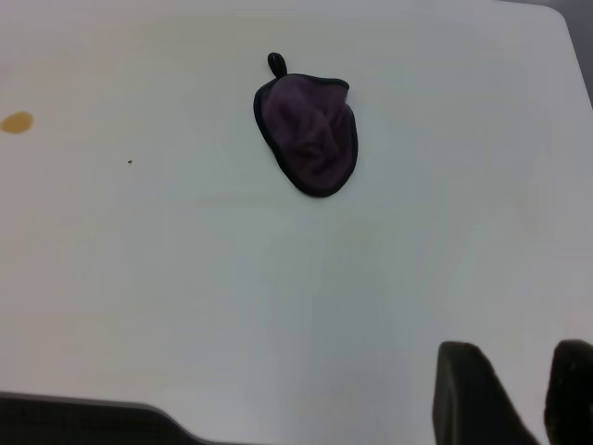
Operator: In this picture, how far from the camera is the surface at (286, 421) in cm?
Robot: 45.9 centimetres.
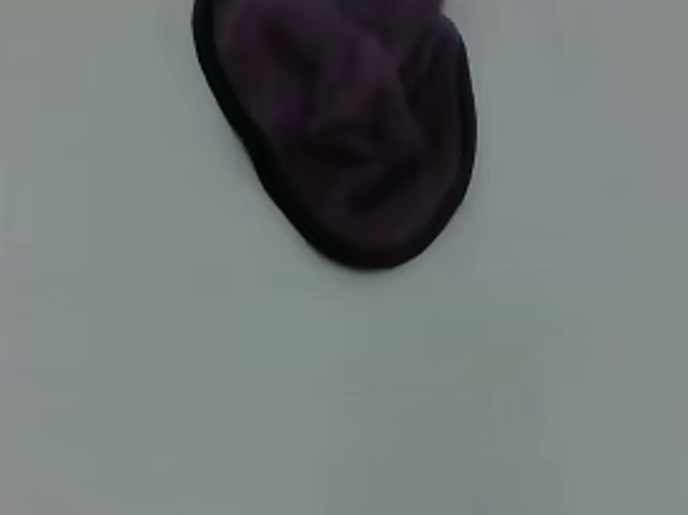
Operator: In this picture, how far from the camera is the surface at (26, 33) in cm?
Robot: 63.2 centimetres.
